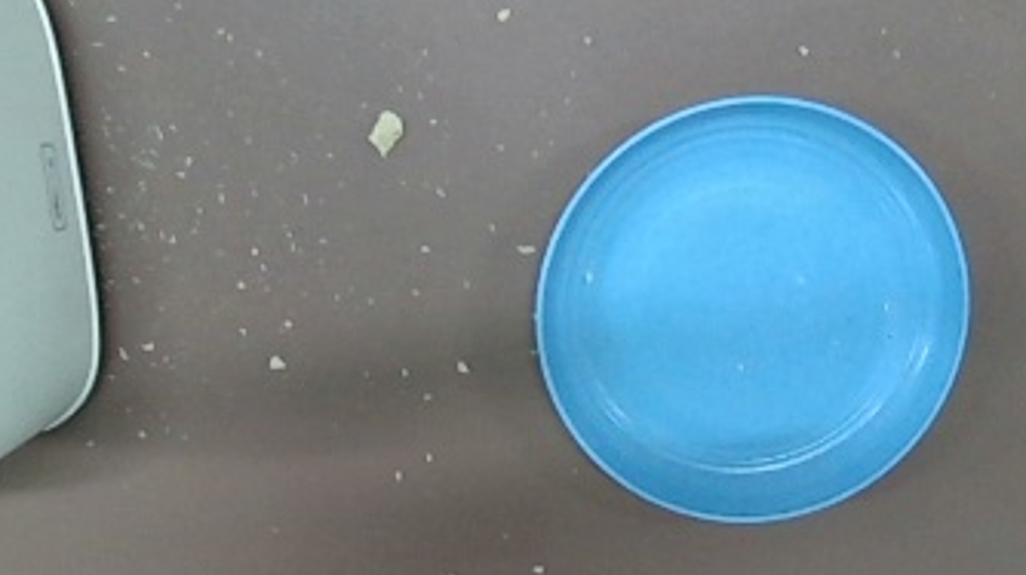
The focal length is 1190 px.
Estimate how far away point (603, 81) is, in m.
0.546
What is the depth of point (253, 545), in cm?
59.1
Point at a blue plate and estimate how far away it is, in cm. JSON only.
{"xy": [751, 302], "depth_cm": 56.2}
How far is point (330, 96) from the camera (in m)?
0.546
